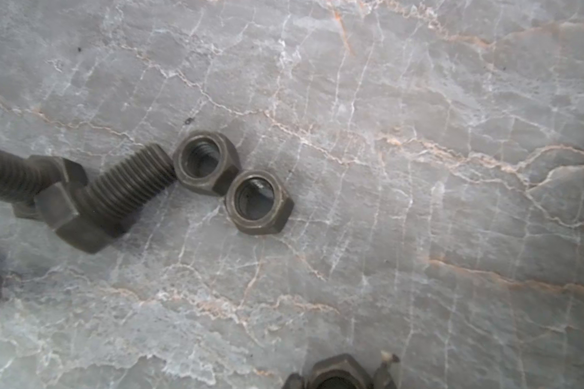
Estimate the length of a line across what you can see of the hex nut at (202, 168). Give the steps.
True span ≈ 2.2 cm
Opposite edges: (190, 189), (223, 135)
Span in the image = √((223 − 190)² + (189 − 135)²) = 63 px
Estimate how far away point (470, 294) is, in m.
0.101
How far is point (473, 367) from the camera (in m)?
0.097
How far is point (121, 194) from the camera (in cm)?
10.3
